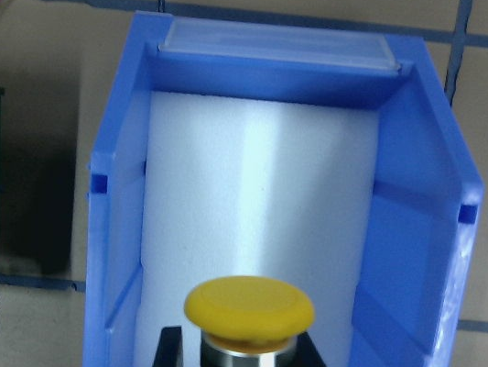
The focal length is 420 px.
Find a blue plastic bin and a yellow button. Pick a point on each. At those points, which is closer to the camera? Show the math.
Blue plastic bin: at (428, 184), depth ~ 25.2 cm
Yellow button: at (239, 308), depth ~ 13.8 cm
Compare the depths: 13.8 < 25.2
Closer: yellow button
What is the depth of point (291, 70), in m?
0.278
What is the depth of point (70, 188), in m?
0.357
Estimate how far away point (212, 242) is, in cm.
32.8
